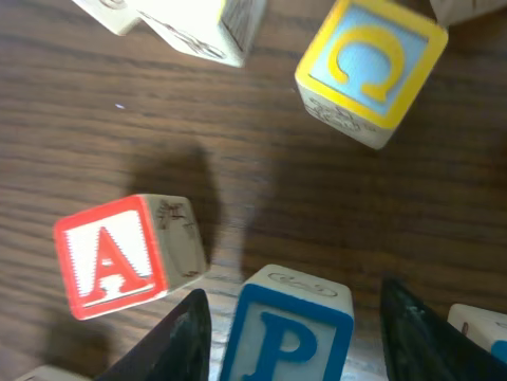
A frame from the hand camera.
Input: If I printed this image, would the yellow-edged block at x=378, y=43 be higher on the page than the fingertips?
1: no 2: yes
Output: 2: yes
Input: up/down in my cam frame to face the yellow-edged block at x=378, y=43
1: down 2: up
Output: 2: up
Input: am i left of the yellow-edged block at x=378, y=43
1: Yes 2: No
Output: 1: Yes
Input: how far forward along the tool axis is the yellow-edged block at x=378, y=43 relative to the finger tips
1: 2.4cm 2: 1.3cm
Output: 1: 2.4cm
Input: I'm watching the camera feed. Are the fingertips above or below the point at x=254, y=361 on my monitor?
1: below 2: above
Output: 2: above
